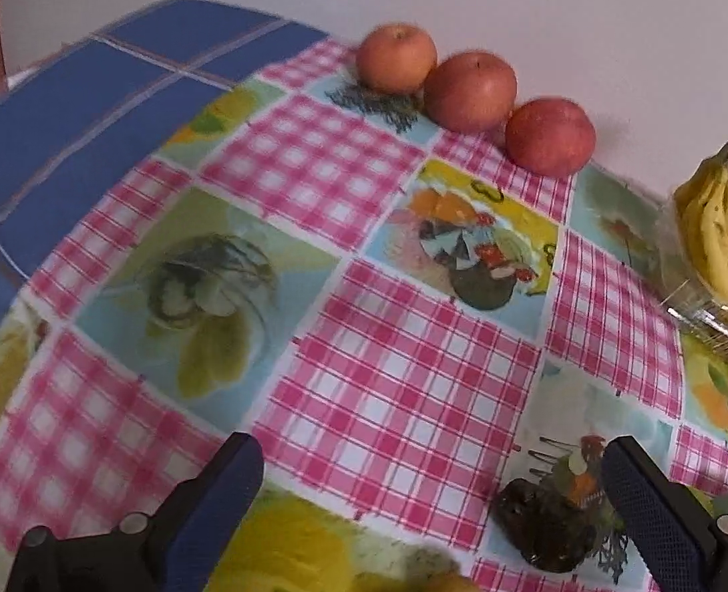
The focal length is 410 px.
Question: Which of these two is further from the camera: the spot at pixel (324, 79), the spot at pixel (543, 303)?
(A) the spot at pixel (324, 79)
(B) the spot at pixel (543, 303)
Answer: A

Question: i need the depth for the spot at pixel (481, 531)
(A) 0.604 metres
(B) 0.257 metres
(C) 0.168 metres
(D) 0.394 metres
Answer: C

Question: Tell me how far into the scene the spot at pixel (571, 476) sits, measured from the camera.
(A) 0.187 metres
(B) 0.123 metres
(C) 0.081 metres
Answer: A

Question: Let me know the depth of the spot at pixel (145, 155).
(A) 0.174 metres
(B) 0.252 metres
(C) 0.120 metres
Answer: B

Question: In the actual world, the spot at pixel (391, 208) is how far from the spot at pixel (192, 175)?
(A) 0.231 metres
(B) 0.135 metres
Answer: B

